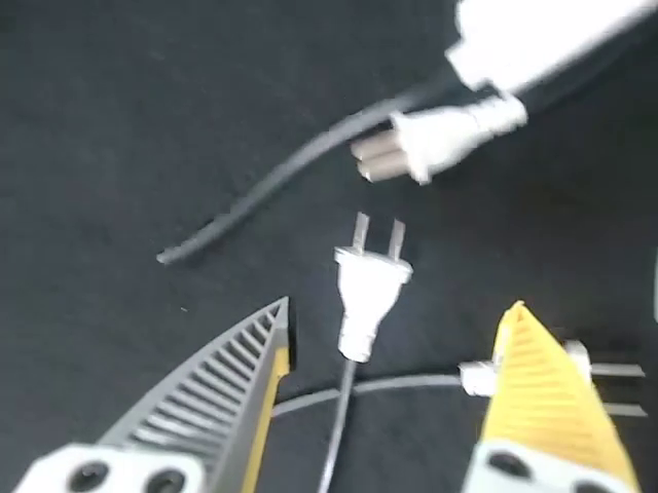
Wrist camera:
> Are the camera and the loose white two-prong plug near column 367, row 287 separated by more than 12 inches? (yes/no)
No.
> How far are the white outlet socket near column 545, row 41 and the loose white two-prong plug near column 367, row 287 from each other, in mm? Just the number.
89
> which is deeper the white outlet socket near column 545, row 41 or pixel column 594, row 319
pixel column 594, row 319
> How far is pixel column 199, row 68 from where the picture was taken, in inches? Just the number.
6.9
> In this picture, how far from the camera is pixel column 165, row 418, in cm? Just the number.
8.6
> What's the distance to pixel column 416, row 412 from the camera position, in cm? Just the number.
17.0
